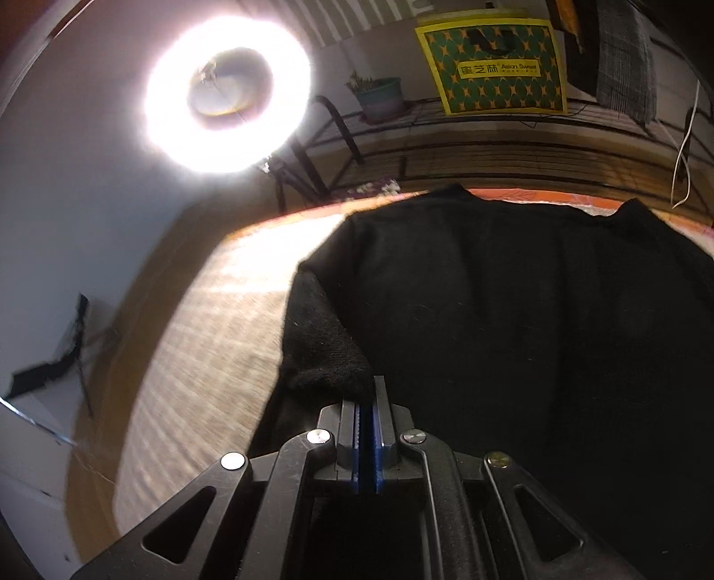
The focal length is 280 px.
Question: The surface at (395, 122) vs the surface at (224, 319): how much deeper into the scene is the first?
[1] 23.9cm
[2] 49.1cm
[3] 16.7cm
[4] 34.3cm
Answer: 4

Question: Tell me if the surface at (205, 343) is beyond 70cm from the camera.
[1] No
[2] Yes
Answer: 1

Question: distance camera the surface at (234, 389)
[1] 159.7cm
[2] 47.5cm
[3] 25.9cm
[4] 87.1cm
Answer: 3

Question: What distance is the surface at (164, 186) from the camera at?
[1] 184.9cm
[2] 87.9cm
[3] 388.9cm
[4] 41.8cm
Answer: 1

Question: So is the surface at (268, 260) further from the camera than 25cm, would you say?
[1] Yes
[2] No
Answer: 1

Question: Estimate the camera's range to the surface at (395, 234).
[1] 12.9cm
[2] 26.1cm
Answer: 2

